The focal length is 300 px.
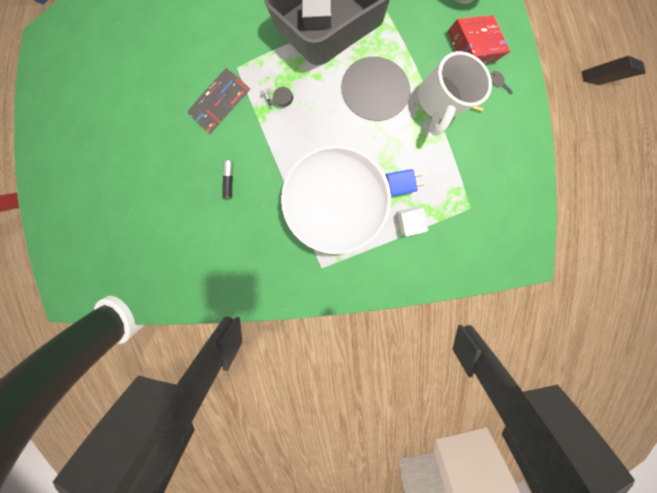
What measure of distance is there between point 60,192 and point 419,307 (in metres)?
1.380

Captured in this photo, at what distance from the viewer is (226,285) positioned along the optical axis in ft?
1.425

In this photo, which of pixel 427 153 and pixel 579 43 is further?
pixel 579 43

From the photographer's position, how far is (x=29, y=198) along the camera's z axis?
0.411m

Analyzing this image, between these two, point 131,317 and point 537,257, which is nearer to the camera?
point 537,257

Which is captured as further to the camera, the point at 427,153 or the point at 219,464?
the point at 219,464

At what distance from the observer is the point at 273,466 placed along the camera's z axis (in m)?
1.653

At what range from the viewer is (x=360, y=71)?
355 millimetres

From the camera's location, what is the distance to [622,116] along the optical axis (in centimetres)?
106.1

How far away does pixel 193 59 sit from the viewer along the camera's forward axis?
0.357 meters

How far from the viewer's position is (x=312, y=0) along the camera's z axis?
0.984 ft

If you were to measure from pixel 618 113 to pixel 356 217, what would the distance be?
1943 mm

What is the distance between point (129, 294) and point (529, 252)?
2.211ft

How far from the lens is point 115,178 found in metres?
0.400

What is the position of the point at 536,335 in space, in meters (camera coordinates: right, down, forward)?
(1.175, 0.502, 1.375)

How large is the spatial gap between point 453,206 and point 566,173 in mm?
1329

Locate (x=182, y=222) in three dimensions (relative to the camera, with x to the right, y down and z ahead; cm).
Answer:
(-21.9, -3.6, 41.4)

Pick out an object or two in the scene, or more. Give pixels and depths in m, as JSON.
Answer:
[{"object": "charger", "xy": [402, 182], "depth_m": 0.372}, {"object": "block", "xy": [412, 221], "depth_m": 0.373}, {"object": "battery", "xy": [227, 179], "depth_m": 0.385}, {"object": "coaster", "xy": [376, 88], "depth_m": 0.360}, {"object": "bolt", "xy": [266, 95], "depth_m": 0.360}, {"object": "bowl", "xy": [336, 199], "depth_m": 0.396}]
